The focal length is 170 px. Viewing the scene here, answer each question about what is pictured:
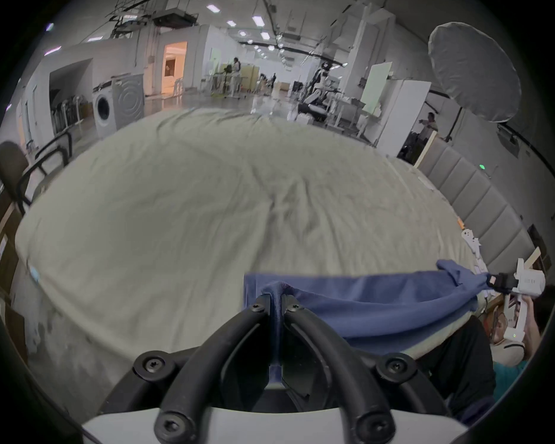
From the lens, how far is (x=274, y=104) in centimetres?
425.7

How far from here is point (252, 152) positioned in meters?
0.46

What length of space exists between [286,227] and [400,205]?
1.468ft

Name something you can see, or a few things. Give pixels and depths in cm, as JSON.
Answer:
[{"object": "shirt", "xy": [375, 298], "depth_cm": 20.2}]

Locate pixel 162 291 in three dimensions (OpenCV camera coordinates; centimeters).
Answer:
(-14.2, 8.7, 16.5)

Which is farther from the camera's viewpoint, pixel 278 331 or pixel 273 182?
pixel 273 182

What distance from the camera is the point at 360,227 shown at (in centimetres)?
33.0

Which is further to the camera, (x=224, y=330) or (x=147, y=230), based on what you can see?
(x=147, y=230)

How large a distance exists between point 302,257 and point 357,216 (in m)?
0.19

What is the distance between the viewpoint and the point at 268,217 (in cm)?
29.0

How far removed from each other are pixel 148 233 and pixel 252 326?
23.8cm

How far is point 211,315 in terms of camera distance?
16.6 centimetres

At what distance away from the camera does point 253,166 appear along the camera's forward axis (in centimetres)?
40.1

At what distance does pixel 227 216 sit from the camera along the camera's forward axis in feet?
0.90

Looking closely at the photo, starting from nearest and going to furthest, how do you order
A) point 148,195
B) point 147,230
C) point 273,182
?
point 147,230 < point 148,195 < point 273,182

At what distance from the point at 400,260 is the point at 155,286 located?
0.44 meters

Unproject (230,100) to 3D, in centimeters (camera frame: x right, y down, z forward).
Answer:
(-132.2, -344.4, 385.7)

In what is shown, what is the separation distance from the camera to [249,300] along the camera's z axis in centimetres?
18.8
